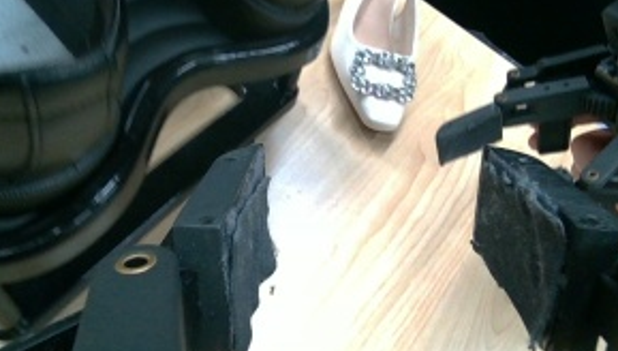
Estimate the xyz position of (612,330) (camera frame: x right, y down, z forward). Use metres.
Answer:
(0.047, 0.024, 0.070)

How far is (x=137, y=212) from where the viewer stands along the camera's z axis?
0.296 meters

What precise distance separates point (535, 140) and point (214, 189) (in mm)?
243

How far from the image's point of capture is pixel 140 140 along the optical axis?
21.3 centimetres

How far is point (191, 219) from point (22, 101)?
0.308 feet

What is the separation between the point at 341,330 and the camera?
30.0cm

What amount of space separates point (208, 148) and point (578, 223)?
0.950 feet

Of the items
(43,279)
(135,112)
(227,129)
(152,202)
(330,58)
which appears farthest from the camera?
(330,58)

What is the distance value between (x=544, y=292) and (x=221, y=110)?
1.053 ft

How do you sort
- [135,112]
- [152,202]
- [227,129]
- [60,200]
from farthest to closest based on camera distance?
[227,129] → [152,202] → [135,112] → [60,200]

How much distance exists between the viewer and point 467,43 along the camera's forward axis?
0.520 m

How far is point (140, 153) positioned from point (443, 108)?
12.53 inches

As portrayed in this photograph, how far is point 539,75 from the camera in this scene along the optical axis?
0.259 meters

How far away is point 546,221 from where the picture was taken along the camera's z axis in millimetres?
77

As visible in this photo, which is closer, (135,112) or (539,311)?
(539,311)

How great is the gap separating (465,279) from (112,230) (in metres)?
0.250

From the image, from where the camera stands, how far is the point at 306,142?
378 millimetres

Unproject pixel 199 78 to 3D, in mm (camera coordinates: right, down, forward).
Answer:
(-57, -51, 245)

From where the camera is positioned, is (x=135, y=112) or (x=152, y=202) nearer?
(x=135, y=112)

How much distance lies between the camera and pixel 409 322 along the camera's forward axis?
1.036 ft

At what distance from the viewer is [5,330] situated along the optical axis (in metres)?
0.241

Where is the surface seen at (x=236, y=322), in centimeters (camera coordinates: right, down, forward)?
(-1.3, 2.6, 8.2)

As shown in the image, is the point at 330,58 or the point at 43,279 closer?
the point at 43,279
